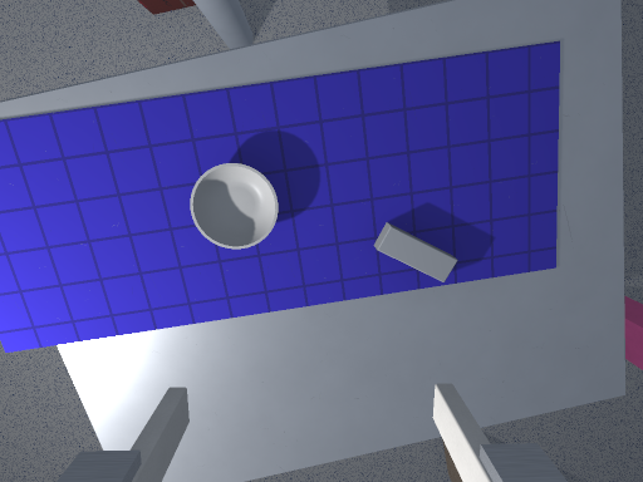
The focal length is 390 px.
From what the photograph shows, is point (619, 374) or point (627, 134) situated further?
point (627, 134)

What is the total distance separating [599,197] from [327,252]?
33.0 cm

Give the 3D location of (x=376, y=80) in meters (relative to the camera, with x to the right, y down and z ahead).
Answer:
(0.058, -0.170, 0.412)

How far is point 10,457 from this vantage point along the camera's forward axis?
1.568 metres

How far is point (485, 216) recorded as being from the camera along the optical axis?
0.457m

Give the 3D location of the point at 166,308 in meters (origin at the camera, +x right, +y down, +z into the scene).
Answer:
(-0.184, 0.080, 0.462)

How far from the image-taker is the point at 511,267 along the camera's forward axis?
1.561 ft

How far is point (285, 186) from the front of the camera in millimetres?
434

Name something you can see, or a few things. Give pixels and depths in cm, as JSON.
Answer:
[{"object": "block", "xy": [415, 252], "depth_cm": 44.0}, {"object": "bowl", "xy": [234, 206], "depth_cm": 43.3}]

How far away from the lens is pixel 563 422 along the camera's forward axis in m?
1.688

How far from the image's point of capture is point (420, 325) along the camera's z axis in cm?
49.1

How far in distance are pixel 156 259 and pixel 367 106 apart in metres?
0.292

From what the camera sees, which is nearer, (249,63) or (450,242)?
(249,63)

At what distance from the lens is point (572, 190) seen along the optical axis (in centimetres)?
45.7

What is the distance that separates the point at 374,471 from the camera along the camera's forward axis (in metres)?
1.694

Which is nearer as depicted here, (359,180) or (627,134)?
(359,180)

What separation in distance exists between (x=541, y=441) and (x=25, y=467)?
217.5 centimetres

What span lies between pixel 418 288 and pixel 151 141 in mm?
347
